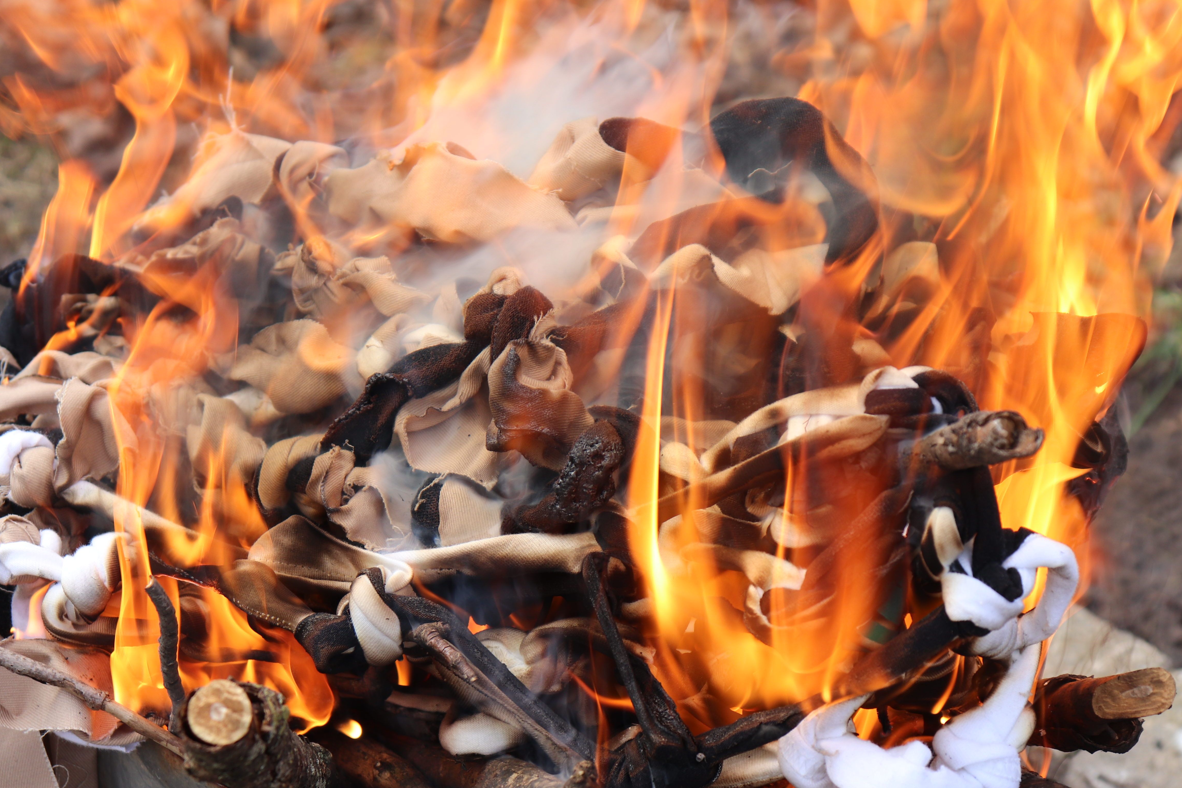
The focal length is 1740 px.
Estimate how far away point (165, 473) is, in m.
1.07
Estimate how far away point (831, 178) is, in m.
1.12
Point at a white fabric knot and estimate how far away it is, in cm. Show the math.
Position in the image: (917, 767)
Endpoints: (784, 773), (1019, 751)
Span in pixels = √((1019 − 784)² + (773 − 751)²) = 236 px
True span ≈ 11.9 cm
Depth = focal length × true span ÷ span in pixels = 1740 × 11.9 ÷ 236 = 87.7 cm
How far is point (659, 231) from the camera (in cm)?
109.3
